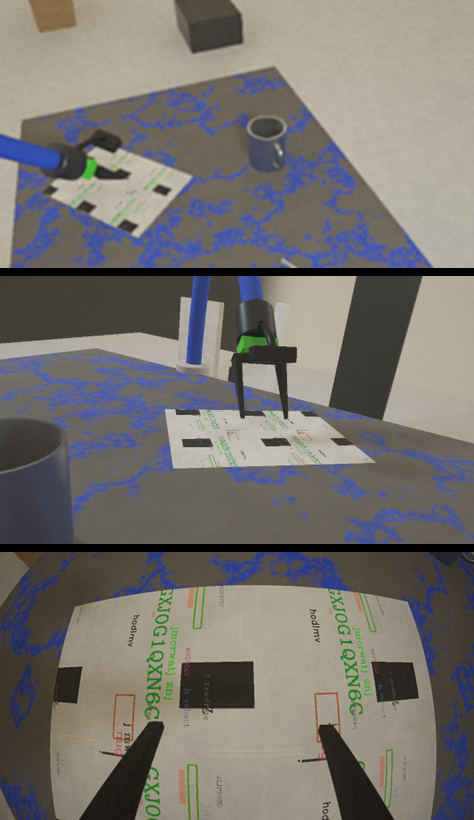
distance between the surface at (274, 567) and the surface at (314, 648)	7.1 centimetres
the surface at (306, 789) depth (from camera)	10.6 centimetres
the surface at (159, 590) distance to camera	13.8 centimetres
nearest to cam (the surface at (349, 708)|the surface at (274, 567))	the surface at (349, 708)
